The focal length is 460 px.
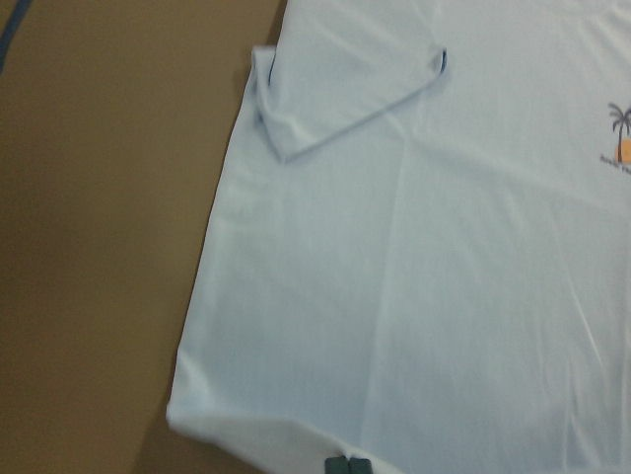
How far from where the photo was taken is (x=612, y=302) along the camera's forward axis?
385 millimetres

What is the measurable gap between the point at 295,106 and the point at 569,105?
26.8 cm

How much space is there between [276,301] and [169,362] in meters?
0.080

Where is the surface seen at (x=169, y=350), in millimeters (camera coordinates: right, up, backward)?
(-94, -71, -295)

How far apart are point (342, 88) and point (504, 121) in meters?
0.153

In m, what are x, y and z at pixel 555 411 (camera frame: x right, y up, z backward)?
(0.182, -0.130, -0.347)

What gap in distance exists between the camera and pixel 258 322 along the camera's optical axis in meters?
0.312

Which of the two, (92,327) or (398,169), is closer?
(92,327)

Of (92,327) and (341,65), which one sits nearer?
(92,327)

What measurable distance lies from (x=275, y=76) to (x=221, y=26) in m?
0.063

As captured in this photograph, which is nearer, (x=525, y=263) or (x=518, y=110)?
(x=525, y=263)

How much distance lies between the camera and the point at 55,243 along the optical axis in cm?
29.6

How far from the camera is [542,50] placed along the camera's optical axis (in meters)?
0.443

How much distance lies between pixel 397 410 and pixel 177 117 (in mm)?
263

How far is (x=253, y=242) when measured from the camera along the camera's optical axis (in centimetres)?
32.6

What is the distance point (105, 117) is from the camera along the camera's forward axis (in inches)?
12.75

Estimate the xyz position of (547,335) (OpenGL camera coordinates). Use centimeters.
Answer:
(18.4, -7.6, -36.4)

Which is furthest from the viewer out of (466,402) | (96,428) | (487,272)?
(487,272)

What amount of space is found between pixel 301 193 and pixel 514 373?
0.695 ft

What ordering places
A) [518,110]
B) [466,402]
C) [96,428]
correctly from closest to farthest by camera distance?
[96,428] → [466,402] → [518,110]

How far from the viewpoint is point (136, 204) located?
31.4 cm

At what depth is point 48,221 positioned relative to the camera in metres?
0.298

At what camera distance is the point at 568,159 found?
414 millimetres
